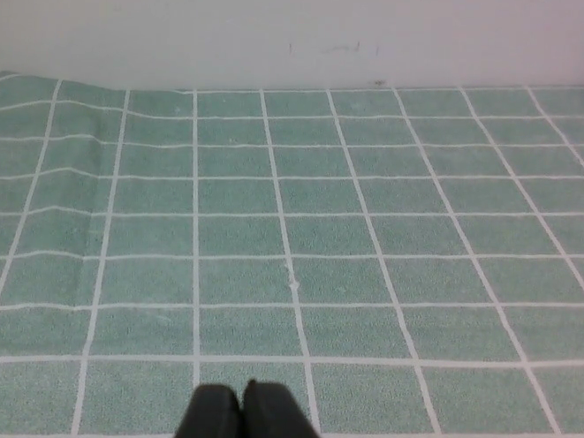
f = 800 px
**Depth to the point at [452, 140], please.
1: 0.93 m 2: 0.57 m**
2

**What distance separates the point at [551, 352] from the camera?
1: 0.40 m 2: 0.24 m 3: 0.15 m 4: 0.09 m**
1

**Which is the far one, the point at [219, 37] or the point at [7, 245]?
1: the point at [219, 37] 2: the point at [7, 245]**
1

